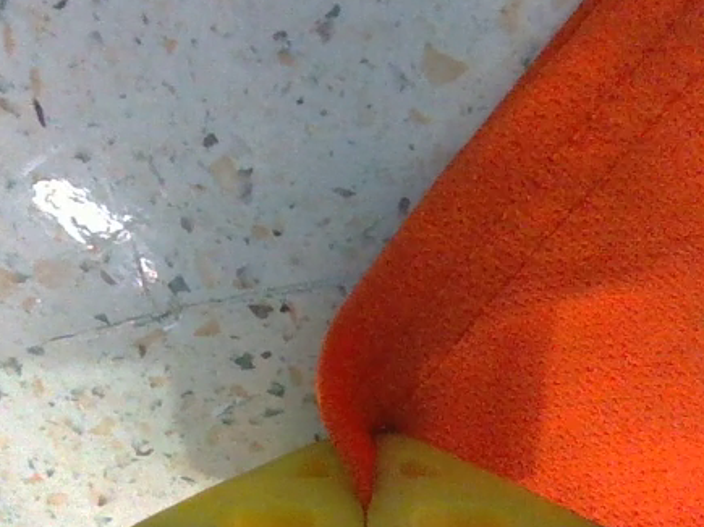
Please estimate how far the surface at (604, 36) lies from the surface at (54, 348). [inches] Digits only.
3.2
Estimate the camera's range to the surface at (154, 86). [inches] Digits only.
3.0
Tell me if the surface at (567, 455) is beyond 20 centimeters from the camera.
nope
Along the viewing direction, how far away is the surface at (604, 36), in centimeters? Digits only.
7.2
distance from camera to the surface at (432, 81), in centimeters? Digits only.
7.5
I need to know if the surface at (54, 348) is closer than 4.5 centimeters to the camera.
nope
